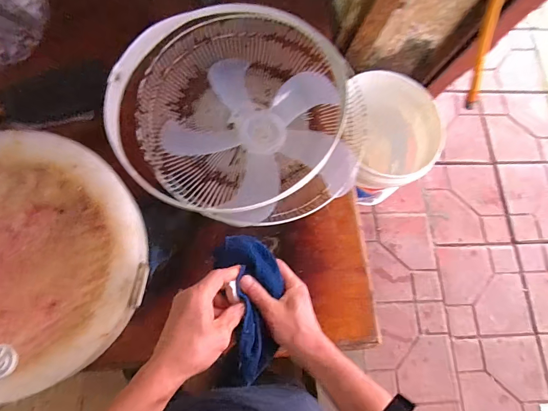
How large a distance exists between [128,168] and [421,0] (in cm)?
72.2

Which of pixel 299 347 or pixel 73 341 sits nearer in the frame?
pixel 299 347

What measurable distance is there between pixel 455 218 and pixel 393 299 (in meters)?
0.358

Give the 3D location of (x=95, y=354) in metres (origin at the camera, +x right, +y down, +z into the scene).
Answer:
(-0.265, 0.222, 0.514)

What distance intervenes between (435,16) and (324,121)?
1.302ft

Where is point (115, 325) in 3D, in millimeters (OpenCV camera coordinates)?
(-245, 186, 537)

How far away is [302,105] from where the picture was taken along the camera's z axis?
741 mm

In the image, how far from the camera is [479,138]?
1.380 meters

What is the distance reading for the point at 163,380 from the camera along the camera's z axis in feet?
1.158

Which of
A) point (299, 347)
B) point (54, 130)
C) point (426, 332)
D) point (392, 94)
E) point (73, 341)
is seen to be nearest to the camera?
point (299, 347)

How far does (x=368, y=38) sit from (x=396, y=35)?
3.89 inches

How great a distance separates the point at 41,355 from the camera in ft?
1.642

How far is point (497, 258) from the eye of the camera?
50.59 inches

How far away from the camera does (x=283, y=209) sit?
68.4 centimetres

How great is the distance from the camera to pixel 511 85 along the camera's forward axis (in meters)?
1.474

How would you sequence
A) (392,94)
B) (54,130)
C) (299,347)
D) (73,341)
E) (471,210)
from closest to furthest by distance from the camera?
(299,347), (73,341), (54,130), (392,94), (471,210)

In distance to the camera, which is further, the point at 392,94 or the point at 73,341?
the point at 392,94

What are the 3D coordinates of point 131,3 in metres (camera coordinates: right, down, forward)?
(-0.325, -0.458, 0.793)

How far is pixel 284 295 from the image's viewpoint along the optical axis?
47.8 cm

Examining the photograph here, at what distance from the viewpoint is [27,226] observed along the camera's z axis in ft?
1.797

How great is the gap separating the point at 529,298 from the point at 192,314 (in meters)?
1.275

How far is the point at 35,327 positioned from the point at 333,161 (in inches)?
23.17

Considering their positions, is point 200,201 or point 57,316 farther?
point 200,201
